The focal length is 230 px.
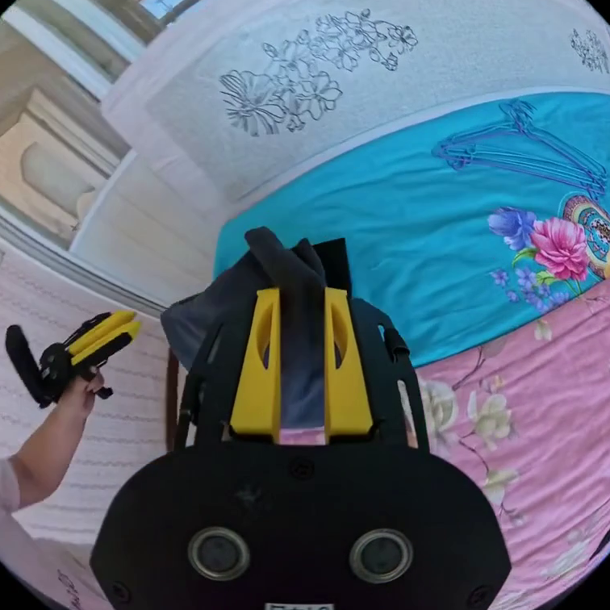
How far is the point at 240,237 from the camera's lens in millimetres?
550

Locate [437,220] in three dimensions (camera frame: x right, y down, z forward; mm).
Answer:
(230, -143, 334)

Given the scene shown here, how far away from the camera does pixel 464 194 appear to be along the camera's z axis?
32.1cm

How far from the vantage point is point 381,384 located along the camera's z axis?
0.07 m

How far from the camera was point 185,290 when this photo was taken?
3.682 feet

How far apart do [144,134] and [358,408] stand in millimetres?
677

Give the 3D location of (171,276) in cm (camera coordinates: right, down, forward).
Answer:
(-65.6, -13.4, 99.3)

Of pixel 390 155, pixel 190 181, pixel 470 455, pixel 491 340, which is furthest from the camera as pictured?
pixel 190 181

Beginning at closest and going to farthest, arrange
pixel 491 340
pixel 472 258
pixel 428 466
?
pixel 428 466 < pixel 491 340 < pixel 472 258

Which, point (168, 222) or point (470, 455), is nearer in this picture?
point (470, 455)

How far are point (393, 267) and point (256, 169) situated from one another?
1.344ft

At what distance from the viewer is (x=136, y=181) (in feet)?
1.81

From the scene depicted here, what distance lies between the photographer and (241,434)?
6.0 cm

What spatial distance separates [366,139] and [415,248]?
0.32m

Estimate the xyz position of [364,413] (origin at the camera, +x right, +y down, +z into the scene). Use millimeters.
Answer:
(18, 33, 64)

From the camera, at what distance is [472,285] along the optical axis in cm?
27.9

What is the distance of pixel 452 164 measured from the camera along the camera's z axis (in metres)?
0.35

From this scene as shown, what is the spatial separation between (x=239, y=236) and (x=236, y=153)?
0.21 m

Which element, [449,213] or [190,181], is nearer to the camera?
[449,213]

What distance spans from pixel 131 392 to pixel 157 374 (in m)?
0.23

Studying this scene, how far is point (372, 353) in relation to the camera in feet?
0.27

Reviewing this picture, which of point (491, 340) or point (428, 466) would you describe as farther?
point (491, 340)

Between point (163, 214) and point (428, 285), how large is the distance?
2.791ft
